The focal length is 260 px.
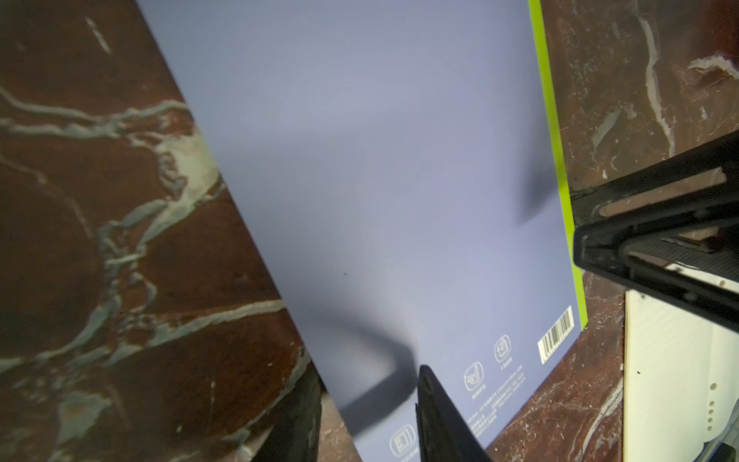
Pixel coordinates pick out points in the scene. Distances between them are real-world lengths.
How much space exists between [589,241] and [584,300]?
0.306 ft

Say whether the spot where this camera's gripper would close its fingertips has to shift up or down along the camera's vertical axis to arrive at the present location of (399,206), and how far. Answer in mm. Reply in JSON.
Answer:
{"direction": "up", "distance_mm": 58}

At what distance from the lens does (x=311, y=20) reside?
0.076 metres

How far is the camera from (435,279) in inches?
4.05

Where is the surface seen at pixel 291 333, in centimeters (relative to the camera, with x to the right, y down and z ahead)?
(-2.7, 3.5, 9.2)

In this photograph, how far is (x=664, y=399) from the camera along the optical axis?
0.224 m

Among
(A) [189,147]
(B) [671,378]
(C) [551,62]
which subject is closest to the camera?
(A) [189,147]

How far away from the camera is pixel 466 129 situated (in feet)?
0.333

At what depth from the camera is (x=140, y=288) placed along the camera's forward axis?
0.074m

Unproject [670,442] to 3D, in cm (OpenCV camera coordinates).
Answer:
(28.2, 18.5, 23.9)

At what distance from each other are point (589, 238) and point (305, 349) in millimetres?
112

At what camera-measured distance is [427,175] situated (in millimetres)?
96

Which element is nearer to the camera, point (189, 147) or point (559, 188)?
point (189, 147)

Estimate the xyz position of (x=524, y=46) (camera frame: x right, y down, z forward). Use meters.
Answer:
(0.071, -0.078, 0.117)

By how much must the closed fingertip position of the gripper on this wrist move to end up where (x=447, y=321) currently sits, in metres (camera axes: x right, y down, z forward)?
(0.033, -0.015, 0.013)

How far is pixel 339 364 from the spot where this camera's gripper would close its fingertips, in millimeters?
12

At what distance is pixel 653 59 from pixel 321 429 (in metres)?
0.278

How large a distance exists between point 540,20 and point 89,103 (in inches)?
6.94

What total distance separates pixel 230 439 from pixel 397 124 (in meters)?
0.115

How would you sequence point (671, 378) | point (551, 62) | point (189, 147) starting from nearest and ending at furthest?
point (189, 147) < point (551, 62) < point (671, 378)

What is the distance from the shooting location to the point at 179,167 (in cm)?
7.5

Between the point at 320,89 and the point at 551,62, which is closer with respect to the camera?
the point at 320,89

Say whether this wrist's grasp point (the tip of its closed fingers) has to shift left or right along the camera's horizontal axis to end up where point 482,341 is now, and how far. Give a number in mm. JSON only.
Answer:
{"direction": "right", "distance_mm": 52}

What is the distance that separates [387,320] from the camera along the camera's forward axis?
9.8 cm

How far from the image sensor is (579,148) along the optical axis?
0.146 metres

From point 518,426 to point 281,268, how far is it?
0.163m
